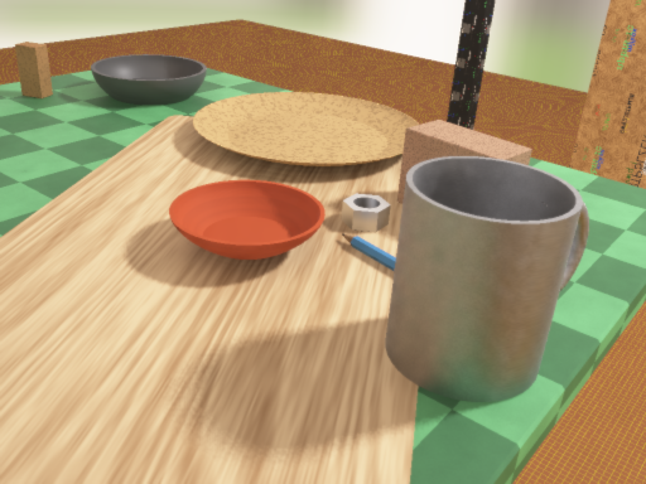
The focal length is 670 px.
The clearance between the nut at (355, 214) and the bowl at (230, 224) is 0.03 metres.
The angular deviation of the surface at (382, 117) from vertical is 67°.
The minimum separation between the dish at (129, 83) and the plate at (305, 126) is 0.06 metres.
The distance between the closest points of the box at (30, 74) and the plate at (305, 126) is 0.20 metres.
